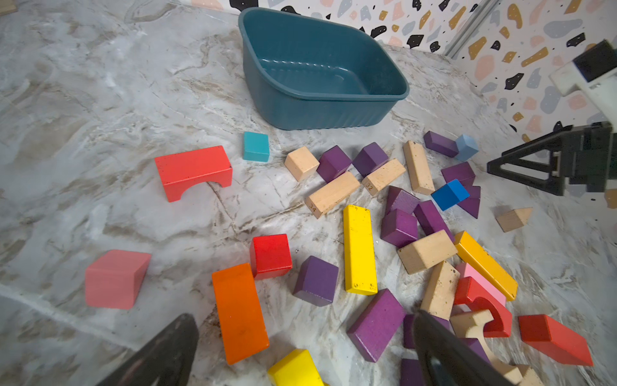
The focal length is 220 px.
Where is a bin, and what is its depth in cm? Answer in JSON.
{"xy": [320, 110], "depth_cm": 26.7}
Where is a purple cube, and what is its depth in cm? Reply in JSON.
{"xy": [315, 280], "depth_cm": 18.8}
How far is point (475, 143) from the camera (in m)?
0.385
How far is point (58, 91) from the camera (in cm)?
21.1
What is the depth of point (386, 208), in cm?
28.3
